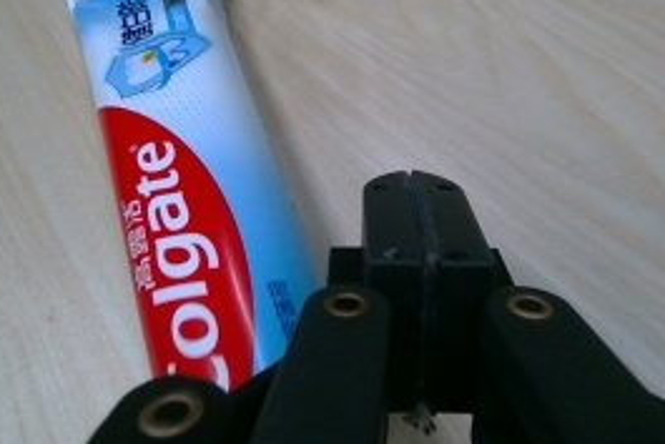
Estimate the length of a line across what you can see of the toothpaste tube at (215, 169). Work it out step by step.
Physical span ≈ 4.2 cm
Edges: (116, 194), (270, 156)
Span in pixels = √((270 − 116)² + (194 − 156)²) = 159 px
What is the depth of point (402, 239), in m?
0.083
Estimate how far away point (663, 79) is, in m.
0.163
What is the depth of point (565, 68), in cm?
17.0
